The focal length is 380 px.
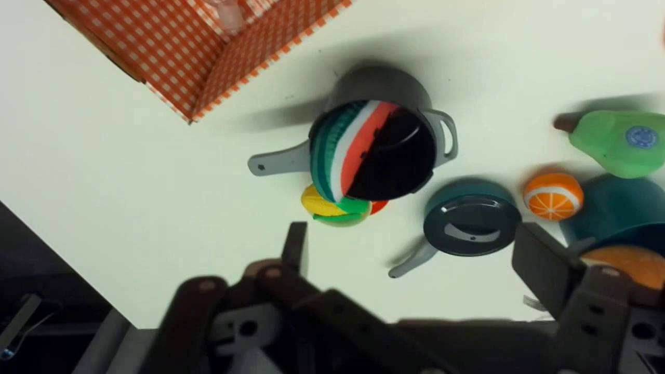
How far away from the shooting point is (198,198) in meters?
0.527

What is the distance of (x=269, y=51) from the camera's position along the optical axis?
0.282m

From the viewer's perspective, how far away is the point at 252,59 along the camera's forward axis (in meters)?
0.294

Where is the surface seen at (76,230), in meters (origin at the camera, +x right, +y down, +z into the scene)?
(-0.411, 0.068, 0.610)

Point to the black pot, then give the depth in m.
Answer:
[384,85], 0.325 m

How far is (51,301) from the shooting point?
2.379m

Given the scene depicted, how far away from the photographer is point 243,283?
11.8 cm

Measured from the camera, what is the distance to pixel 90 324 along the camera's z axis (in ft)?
7.327

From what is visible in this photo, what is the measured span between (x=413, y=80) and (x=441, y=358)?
31.8cm

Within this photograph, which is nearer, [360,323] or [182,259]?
[360,323]

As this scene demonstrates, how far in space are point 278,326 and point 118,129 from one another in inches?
17.19

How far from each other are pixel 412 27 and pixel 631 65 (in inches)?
7.94

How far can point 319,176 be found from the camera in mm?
337

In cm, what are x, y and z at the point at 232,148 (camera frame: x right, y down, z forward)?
(-12.2, -4.8, 46.0)

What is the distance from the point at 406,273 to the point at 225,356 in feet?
1.644

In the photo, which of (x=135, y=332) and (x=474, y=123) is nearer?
(x=474, y=123)

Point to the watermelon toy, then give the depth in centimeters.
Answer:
(349, 151), 32.6 centimeters

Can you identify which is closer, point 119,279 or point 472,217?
point 472,217

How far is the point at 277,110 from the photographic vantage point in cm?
41.8
